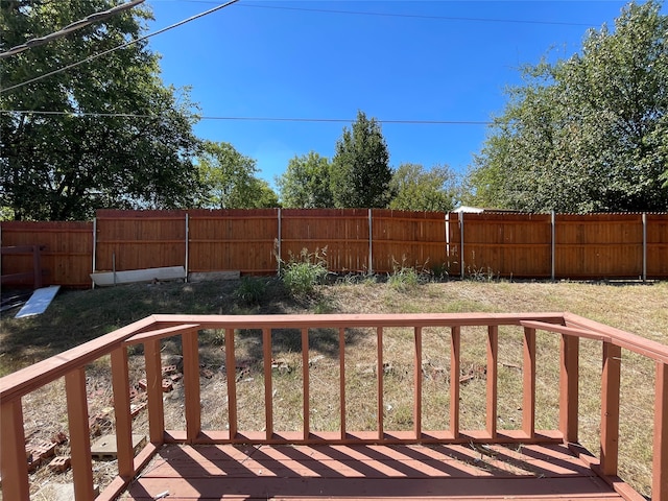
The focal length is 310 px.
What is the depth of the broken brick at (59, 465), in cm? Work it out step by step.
Edge pixels: (48, 464), (70, 464)
Actual size: about 14.5 cm
Apparent size = 70 - 48 = 22 px
Depth = focal length * actual size / apparent size = 310 * 14.5 / 22 = 204.3 cm
